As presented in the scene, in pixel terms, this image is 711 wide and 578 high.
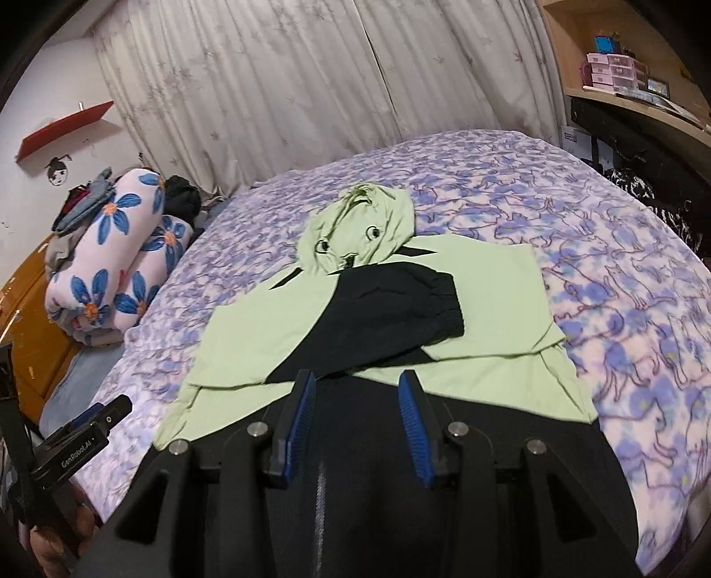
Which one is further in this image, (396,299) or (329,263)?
(329,263)

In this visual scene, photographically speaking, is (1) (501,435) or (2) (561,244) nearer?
(1) (501,435)

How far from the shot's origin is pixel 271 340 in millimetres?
401

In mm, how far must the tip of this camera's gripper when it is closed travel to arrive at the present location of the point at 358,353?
194

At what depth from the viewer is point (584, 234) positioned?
1.169ft

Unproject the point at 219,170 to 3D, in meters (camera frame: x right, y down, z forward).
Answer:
(-0.770, -0.761, 1.248)

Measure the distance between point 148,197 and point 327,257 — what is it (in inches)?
30.98

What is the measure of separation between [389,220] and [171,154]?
146.0cm

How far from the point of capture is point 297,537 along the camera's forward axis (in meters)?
0.173

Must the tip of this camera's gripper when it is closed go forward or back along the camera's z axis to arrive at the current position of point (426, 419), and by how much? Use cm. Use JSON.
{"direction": "back", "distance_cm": 4.7}

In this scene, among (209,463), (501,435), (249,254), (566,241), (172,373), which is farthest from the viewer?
(249,254)

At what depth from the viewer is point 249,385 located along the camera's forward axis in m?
0.345

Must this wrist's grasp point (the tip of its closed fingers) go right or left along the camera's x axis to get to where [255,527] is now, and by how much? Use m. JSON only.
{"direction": "left", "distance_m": 0.023}

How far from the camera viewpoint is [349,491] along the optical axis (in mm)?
202

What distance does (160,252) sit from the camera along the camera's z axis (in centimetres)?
80.0

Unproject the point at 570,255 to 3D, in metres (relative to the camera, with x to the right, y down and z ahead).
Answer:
(0.349, -0.082, 0.338)

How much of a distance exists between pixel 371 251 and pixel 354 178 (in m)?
0.499

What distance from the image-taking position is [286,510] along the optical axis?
197mm

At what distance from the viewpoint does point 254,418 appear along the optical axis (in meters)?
0.298

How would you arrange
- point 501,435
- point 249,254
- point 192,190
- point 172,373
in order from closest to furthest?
1. point 501,435
2. point 172,373
3. point 249,254
4. point 192,190

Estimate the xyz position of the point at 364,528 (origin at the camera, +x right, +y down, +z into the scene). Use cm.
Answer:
(0.7, 18.5, 17.1)

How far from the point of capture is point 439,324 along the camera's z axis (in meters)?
0.318

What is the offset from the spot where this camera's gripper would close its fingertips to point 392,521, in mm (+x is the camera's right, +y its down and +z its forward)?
(28, 140, 41)

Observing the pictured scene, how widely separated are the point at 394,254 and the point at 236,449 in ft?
1.437

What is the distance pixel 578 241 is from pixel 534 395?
0.325 meters

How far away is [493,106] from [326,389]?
148.1cm

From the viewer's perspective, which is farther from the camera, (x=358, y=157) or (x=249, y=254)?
(x=358, y=157)
